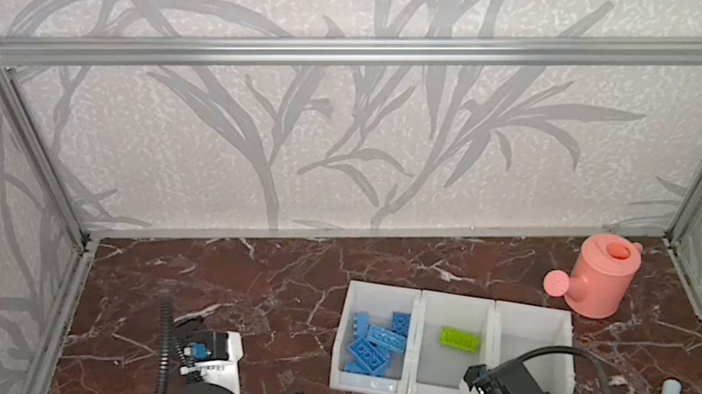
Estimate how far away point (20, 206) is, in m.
1.08
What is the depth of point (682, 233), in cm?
124.1
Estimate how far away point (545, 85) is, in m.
1.04
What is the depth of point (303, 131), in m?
1.10
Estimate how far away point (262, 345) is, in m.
1.07
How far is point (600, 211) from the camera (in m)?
1.25
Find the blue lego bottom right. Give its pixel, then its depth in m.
(370, 355), 0.995 m
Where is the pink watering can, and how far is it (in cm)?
(598, 285), 104.6 cm
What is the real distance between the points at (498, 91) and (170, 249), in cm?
66.9
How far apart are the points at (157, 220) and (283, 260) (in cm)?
27.0
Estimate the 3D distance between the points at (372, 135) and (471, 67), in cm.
20.3
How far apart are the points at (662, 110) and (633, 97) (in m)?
0.06
